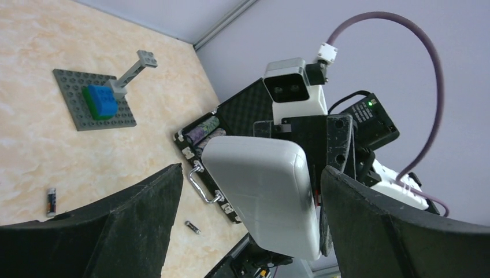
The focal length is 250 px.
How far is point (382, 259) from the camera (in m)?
0.076
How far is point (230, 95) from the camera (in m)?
1.017
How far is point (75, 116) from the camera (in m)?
0.455
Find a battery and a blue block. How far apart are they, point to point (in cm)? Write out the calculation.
Battery: at (51, 190), depth ≈ 37.2 cm
Blue block: at (101, 92), depth ≈ 47.5 cm
Difference across the image ≈ 16.8 cm
Depth difference = 47.5 − 37.2 = 10.3 cm
Distance = √(difference across the image² + depth difference²) = √(16.8² + 10.3²) = 19.7 cm
